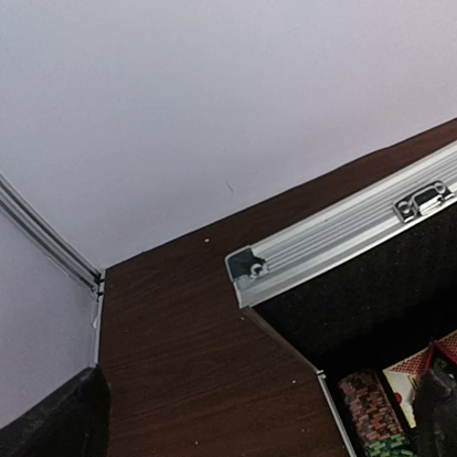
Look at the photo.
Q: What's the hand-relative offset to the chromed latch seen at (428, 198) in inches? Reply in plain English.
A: You'd move 3.2 inches to the right, 0.8 inches up and 3.6 inches forward.
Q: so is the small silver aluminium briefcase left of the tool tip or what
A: No.
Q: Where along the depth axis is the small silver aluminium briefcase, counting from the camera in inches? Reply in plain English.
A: 9.2 inches from the camera.
